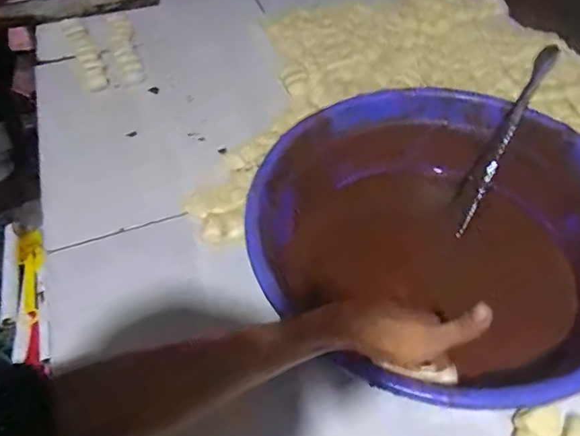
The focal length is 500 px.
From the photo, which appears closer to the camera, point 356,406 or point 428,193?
point 356,406

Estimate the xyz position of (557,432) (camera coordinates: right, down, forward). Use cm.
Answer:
(27.3, 21.9, 50.6)

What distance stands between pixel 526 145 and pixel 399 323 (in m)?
0.36

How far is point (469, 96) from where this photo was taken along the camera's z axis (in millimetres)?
661

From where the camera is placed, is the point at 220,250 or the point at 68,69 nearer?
the point at 220,250

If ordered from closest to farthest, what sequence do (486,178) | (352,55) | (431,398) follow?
1. (431,398)
2. (486,178)
3. (352,55)

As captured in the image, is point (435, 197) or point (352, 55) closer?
point (435, 197)

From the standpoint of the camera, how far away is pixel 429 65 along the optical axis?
931 mm

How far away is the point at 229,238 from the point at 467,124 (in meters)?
0.36

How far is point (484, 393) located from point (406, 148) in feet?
1.24

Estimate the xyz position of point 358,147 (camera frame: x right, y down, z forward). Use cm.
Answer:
(9.7, -10.0, 70.0)

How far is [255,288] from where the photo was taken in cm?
75.3

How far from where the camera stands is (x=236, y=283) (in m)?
0.75

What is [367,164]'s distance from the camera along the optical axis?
0.71m

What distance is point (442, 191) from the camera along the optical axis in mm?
691

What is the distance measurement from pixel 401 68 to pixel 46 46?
79.3 centimetres

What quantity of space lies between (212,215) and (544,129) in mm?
457

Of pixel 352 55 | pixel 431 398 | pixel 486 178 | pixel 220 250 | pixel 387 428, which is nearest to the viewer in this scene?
pixel 431 398

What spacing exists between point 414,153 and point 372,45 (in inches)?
15.34

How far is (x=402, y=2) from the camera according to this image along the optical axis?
3.329 ft

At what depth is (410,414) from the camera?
0.53m

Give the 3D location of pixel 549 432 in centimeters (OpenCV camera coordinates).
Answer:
(26.5, 21.9, 50.6)

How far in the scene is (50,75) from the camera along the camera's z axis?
3.428 ft
